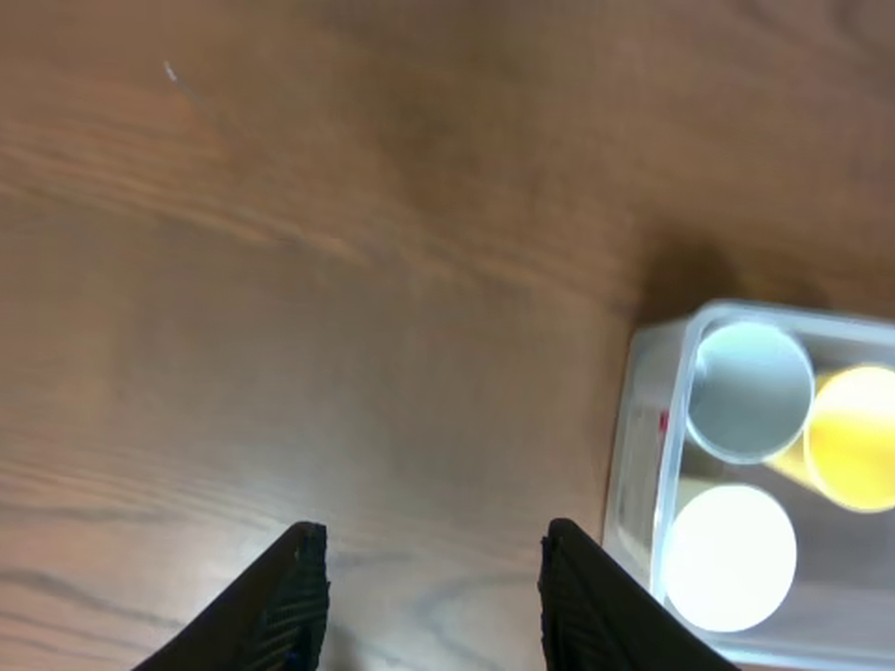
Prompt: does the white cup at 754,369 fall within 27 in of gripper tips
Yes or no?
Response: yes

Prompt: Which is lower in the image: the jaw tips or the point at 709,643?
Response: the point at 709,643

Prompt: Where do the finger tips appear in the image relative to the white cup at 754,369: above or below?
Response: below

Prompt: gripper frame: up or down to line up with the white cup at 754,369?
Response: down

